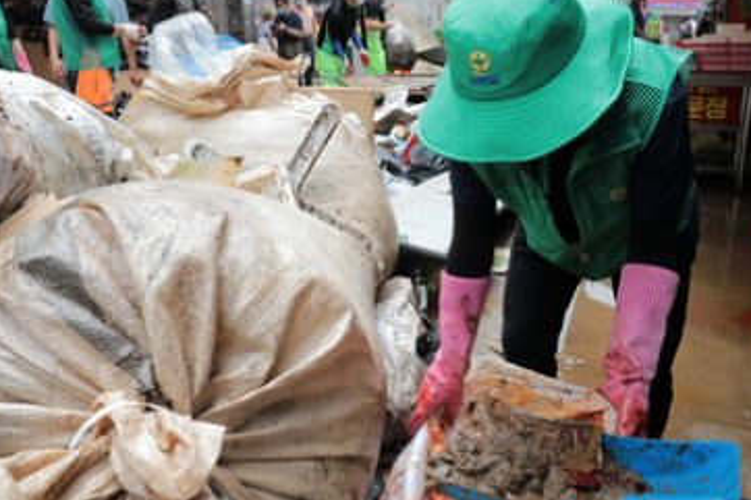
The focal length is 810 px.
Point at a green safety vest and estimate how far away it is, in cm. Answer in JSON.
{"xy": [596, 173], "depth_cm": 133.7}
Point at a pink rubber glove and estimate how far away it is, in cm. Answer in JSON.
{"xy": [637, 343], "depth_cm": 131.5}
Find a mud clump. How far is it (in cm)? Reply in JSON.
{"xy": [532, 461], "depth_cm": 128.5}
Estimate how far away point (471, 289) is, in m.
1.465
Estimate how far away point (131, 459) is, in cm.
102.3
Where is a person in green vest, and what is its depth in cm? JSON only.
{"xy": [563, 185], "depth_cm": 137.1}
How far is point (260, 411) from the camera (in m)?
1.199
